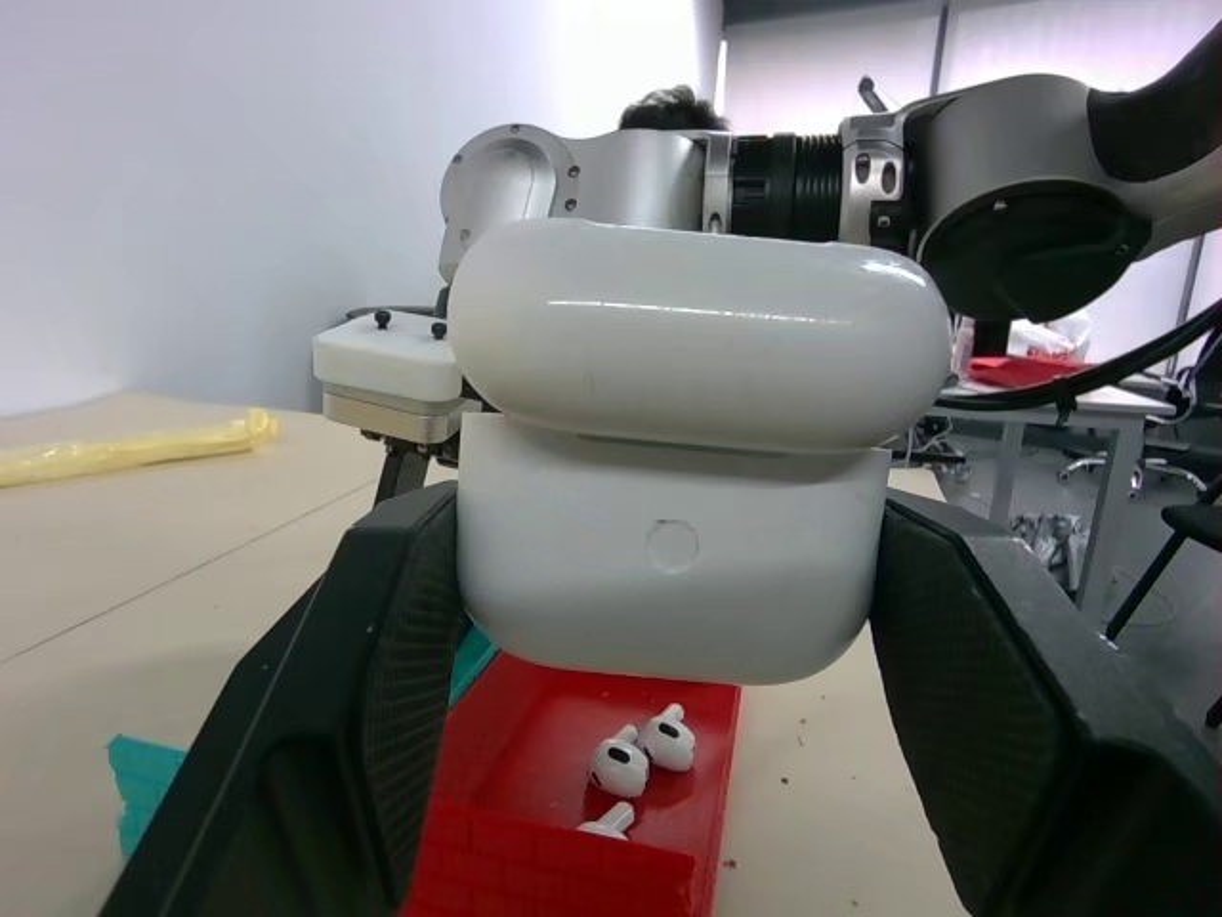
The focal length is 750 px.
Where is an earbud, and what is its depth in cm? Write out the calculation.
Location: (621, 765)
Edge pixels: (619, 732), (619, 795)
Span in pixels = 795 - 732 = 63 px
Actual span ≈ 2.1 cm
Depth = focal length · actual span / span in pixels = 750 · 2.1 / 63 = 25.0 cm
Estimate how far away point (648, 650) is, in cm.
8.9
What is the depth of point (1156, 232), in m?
0.234
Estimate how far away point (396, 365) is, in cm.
22.6
